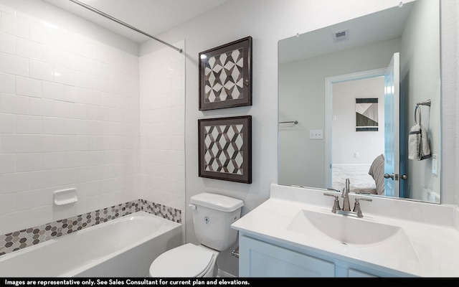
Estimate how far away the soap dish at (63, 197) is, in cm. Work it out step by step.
Opposite edges: (53, 199), (76, 194)
Physical size ≈ 22.5 cm
Size in pixels = sqrt((76 - 53)^2 + (199 - 194)^2) = 24 px
Focal length ≈ 200 px
Depth = focal length * physical size / size in pixels = 200 * 22.5 / 24 = 187.5 cm
